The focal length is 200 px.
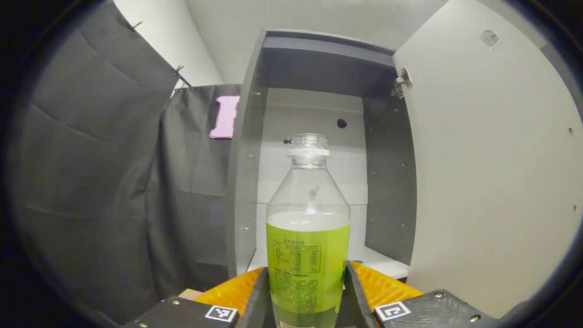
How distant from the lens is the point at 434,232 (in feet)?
0.826

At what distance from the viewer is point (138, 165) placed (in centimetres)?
73.9

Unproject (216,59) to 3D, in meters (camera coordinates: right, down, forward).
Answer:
(-1.042, -1.610, 2.112)

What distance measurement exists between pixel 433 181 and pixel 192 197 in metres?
0.929

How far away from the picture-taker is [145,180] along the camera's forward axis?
77.4 cm

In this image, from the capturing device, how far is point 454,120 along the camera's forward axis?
0.225m

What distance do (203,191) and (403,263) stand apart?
0.862m

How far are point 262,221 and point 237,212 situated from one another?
252mm

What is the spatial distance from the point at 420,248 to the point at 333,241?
1.024ft

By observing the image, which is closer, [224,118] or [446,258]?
[446,258]

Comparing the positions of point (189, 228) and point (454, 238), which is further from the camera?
point (189, 228)

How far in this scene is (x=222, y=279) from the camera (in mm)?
708

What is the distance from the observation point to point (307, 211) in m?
0.109

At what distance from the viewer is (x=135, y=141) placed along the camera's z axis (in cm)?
72.2

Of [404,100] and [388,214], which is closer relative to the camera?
[404,100]

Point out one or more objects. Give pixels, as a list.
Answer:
- cabinet door (494, 174)

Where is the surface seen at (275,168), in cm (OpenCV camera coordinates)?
(-4.7, 1.6, 57.0)

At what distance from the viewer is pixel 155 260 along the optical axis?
67.7 cm
